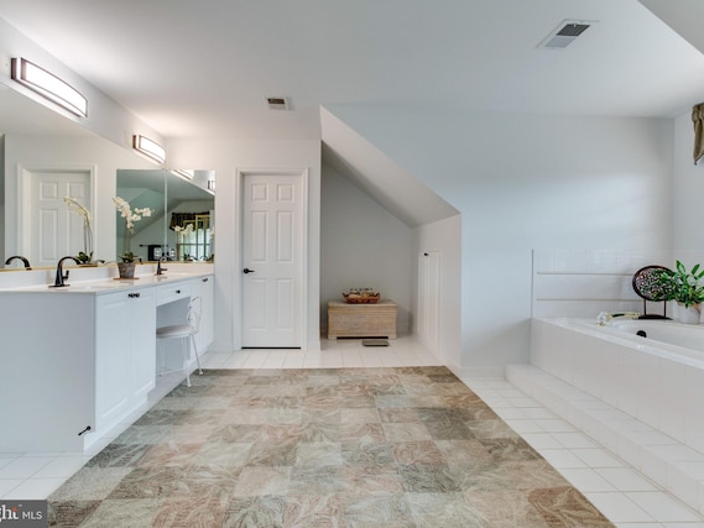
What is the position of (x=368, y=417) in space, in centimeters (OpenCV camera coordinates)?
(10, 99, 264)

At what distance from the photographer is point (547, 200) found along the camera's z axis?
3.53 meters

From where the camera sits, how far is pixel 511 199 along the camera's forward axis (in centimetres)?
351

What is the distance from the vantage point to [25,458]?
2.10 meters

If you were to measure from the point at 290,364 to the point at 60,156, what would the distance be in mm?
2448

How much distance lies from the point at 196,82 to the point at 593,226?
343cm

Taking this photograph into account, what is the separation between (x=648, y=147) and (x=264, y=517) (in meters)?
4.06

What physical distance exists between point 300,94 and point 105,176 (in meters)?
1.62

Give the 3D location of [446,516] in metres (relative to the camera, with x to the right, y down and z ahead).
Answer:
(0.38, 1.02, 1.65)

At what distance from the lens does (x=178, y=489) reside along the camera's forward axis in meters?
1.84

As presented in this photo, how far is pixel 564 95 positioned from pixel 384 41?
5.27 feet

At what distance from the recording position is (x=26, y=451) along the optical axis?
84.5 inches

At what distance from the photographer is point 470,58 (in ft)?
8.47

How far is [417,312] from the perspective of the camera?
5.29 metres

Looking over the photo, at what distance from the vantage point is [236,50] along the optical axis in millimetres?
2524

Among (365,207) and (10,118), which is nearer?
(10,118)

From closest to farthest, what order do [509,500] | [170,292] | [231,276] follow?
[509,500] < [170,292] < [231,276]

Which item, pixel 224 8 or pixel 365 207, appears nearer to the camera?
pixel 224 8

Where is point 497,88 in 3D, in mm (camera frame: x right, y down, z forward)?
(1077, -1294, 3013)

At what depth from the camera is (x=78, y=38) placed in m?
2.41

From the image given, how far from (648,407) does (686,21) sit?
1878 millimetres

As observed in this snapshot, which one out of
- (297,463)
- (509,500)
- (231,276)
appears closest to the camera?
(509,500)

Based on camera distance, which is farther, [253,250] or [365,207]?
[365,207]
